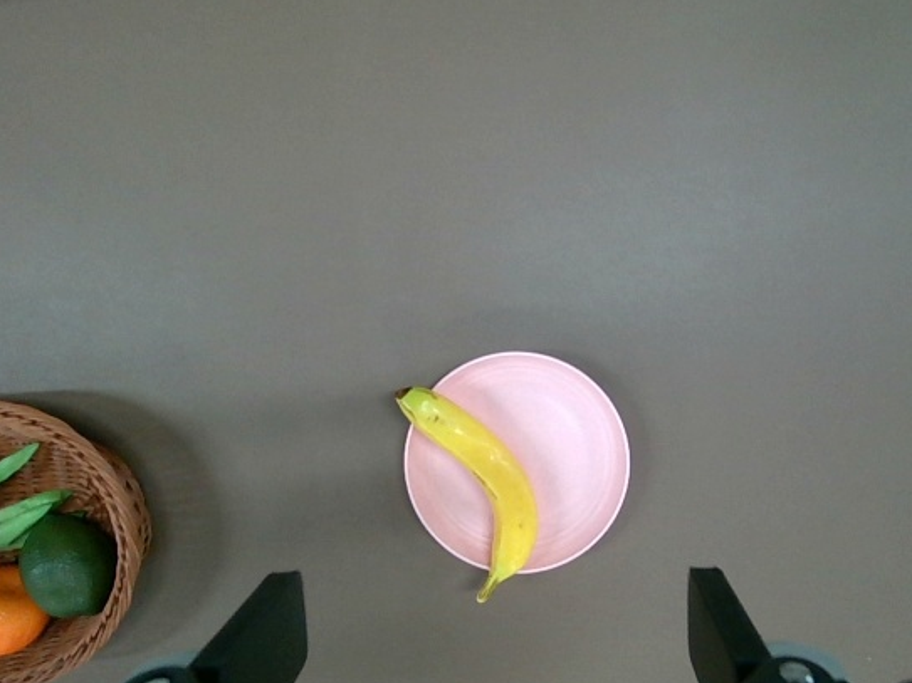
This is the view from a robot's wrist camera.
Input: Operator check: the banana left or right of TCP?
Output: left
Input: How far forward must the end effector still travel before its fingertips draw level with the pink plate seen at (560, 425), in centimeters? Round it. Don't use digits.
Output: forty-two centimetres
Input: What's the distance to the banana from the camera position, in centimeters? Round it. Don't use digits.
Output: fifty-four centimetres
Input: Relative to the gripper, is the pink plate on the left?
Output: no
